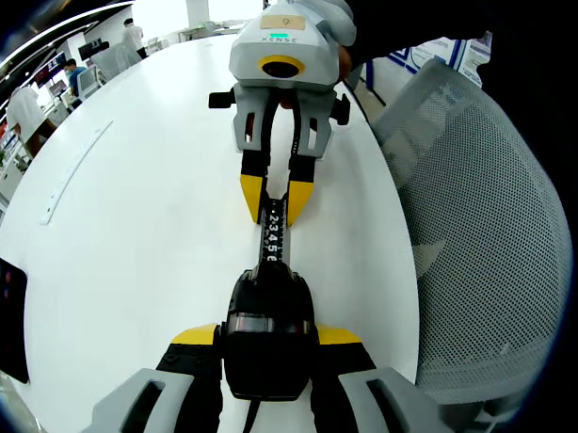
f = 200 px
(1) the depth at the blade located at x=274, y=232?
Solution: The camera is separated from the blade located at x=274, y=232 by 7.4 inches.
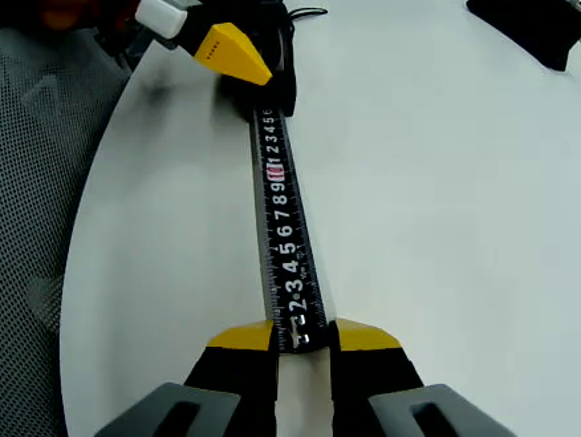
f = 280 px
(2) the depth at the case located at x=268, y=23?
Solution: The camera is separated from the case located at x=268, y=23 by 5.9 inches.
